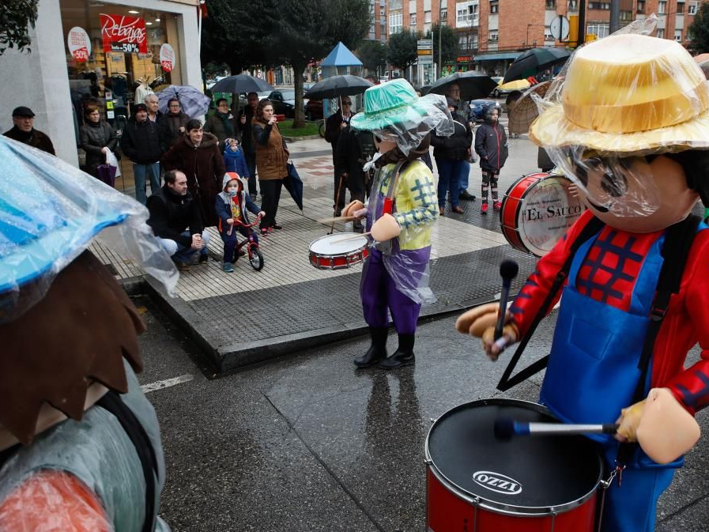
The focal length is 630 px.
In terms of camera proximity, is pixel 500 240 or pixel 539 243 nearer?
pixel 539 243

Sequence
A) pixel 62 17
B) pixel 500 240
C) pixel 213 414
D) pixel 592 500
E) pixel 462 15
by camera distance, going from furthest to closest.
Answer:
pixel 462 15 > pixel 62 17 > pixel 500 240 > pixel 213 414 > pixel 592 500

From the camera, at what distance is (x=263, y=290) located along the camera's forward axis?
6129 millimetres

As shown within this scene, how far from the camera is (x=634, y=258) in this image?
199cm

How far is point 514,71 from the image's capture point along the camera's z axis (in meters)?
11.3

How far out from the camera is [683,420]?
5.52 feet

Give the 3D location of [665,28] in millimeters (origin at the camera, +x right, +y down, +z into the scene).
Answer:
(29301, -22361, 58789)

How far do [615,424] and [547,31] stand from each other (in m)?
63.0

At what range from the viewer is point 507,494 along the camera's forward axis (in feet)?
5.74

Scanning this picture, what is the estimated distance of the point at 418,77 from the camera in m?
61.6

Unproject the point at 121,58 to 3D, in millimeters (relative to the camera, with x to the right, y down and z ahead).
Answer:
(-4319, -3852, 11724)

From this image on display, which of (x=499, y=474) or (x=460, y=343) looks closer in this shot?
(x=499, y=474)

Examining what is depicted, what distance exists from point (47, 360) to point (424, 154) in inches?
131

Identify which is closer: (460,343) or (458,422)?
(458,422)

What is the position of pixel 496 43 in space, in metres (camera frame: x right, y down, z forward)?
(14.59, -22.77, 64.20)

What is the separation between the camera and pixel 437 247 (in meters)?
7.50

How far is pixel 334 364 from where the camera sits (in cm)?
465

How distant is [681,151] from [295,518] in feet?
7.49

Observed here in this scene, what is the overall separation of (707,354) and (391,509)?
5.64ft

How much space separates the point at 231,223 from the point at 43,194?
554 centimetres

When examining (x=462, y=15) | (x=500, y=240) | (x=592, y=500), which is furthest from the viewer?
(x=462, y=15)

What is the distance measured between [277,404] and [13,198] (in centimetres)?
305

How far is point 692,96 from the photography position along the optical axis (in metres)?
1.80
